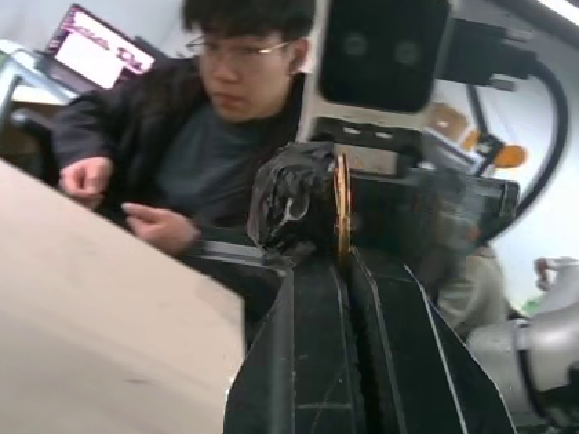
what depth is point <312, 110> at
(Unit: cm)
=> 18.9 centimeters.
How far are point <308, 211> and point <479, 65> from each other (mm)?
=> 105 millimeters.
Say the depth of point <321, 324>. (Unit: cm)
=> 7.0 centimeters.
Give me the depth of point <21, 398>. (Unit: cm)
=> 34.2 centimeters.
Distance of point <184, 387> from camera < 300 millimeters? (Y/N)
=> N.
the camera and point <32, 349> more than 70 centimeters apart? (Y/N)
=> N.
